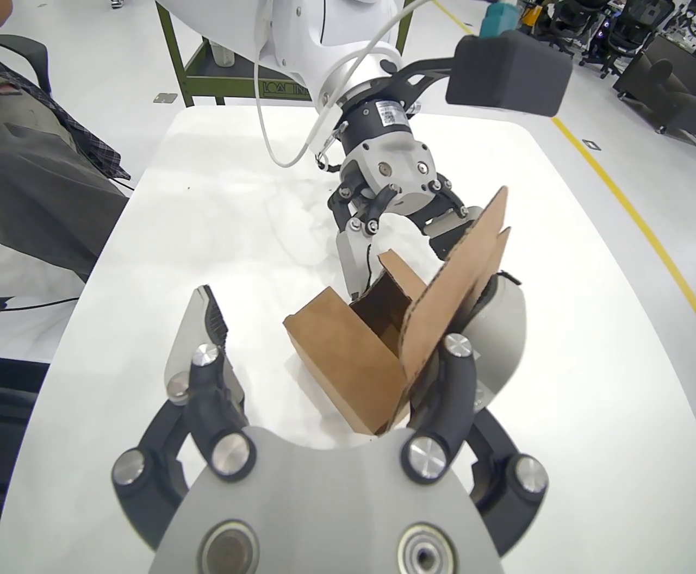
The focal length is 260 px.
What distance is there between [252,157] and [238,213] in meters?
0.103

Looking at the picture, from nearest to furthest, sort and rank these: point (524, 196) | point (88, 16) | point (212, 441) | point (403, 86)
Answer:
1. point (212, 441)
2. point (403, 86)
3. point (524, 196)
4. point (88, 16)

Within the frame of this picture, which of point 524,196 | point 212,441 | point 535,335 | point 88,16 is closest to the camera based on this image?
point 212,441

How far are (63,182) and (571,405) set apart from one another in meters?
0.702

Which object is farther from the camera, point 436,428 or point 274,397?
point 274,397

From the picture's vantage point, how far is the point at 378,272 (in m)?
0.272

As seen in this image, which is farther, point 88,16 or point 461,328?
point 88,16

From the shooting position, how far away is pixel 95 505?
165mm

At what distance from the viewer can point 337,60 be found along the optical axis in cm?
19.2

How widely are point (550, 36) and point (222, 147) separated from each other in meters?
4.446

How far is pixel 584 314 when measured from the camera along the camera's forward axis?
259 mm

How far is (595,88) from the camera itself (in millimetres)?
2323

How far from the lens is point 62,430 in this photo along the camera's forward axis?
18.6 cm

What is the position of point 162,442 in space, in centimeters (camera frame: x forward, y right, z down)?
(7.3, -4.9, 4.7)

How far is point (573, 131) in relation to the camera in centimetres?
174.5

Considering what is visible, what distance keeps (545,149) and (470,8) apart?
3299mm

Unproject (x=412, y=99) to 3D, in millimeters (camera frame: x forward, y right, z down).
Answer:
(205, 64, -147)

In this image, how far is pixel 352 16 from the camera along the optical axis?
188 mm

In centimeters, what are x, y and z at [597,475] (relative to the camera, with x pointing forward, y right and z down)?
(18.6, 21.7, 16.1)

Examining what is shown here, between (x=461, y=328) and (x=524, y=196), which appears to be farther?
(x=524, y=196)

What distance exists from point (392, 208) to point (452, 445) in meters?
0.182

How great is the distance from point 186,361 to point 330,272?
19.1 cm

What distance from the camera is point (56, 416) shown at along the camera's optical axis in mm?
191
